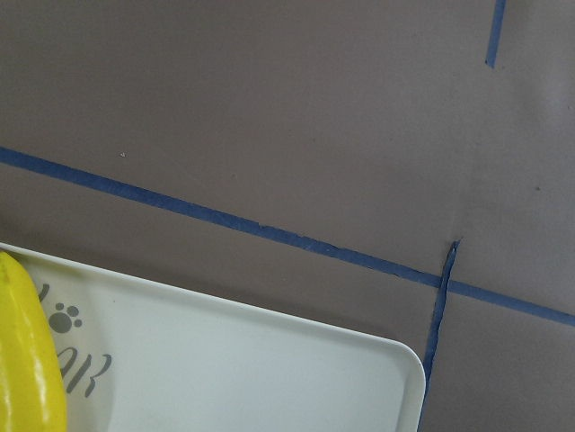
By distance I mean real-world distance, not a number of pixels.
Distance, the point at <93, 363> to the point at <74, 121>?
Answer:
Estimated: 0.164 m.
How much is the distance from the point at <118, 158> to the point at <561, 116>?
Answer:
Just about 0.405 m.
If I'm looking through this camera, how far away is the point at <561, 116>?
Answer:
The camera is 0.405 m from the point at <561, 116>.
Checking: how far is the point at <93, 363> from my camera right now?
Answer:
The camera is 0.279 m from the point at <93, 363>.
Between the point at <526, 104> and the point at <74, 121>, which is further from where the shot was taken?
Answer:
The point at <526, 104> lies farther out.
